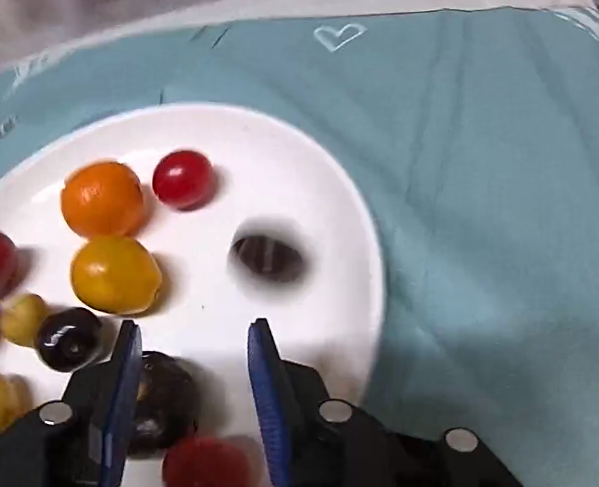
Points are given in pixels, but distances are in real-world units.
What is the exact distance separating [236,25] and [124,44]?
125 millimetres

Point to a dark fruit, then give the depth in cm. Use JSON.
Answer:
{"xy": [162, 403], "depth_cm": 13.6}

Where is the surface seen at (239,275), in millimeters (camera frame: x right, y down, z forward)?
(-27, 15, 193)

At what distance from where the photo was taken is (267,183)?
214 mm

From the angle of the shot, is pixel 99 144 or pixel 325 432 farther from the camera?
pixel 99 144

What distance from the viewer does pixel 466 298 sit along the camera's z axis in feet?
0.554

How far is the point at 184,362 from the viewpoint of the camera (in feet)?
0.566

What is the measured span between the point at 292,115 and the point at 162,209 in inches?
3.99

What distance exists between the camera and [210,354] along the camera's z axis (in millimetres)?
174

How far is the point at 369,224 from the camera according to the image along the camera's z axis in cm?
16.7

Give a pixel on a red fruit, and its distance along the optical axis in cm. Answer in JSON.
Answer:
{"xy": [206, 475], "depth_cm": 11.2}

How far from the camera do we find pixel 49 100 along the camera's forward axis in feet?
1.096

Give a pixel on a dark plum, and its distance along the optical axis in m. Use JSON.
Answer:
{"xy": [268, 258], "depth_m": 0.181}

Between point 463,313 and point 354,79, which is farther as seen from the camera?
point 354,79

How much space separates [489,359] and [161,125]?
217 millimetres

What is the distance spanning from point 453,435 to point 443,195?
5.95 inches

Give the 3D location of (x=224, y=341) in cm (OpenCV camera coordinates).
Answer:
(-3.1, 4.2, 17.7)

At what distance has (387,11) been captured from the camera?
1.100 feet

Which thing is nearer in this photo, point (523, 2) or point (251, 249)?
point (251, 249)

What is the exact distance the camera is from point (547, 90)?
0.232 meters

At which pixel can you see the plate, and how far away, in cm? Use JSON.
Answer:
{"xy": [341, 202], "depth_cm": 18.0}
